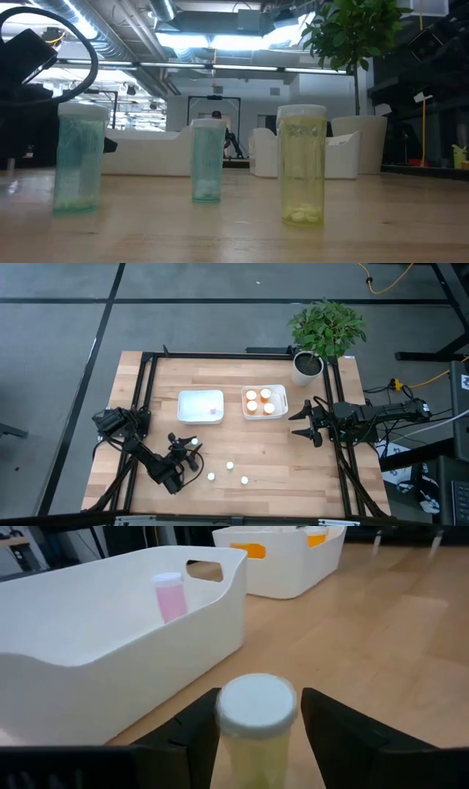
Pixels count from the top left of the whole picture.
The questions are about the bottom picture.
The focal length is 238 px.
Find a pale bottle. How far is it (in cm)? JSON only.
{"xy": [256, 717], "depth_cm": 7.6}
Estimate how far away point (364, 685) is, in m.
0.16
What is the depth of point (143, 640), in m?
0.14
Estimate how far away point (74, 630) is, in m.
0.23
